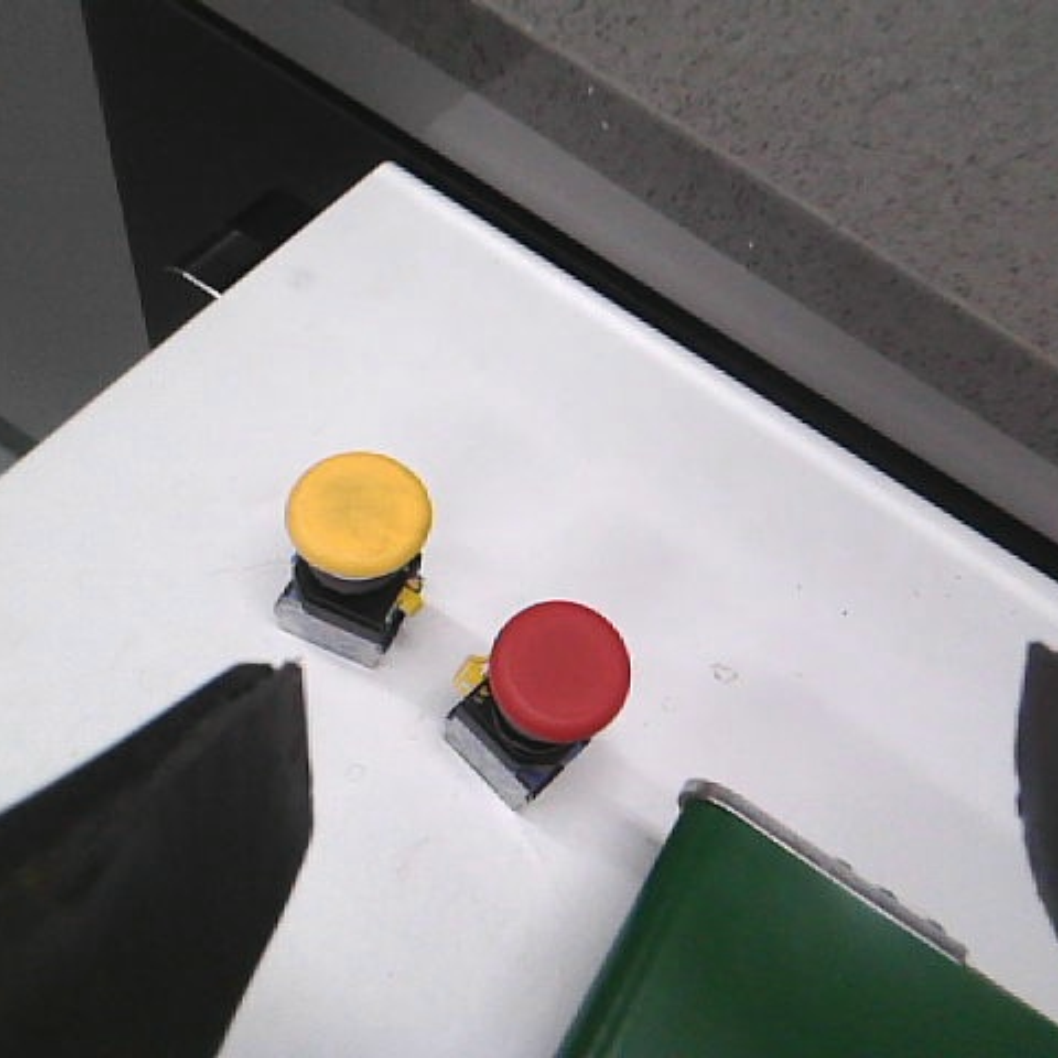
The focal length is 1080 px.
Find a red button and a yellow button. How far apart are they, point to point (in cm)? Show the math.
Red button: at (560, 666), depth ≈ 28.6 cm
Yellow button: at (360, 508), depth ≈ 29.5 cm
Gap in the image plane ≈ 6.9 cm
Depth gap = 29.5 − 28.6 = 0.9 cm
Straight-line distance = √(gap in the image plane² + depth gap²) = √(6.9² + 0.9²) = 7.0 cm
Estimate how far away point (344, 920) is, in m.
0.310
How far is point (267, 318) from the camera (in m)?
0.406
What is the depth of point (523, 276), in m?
0.450
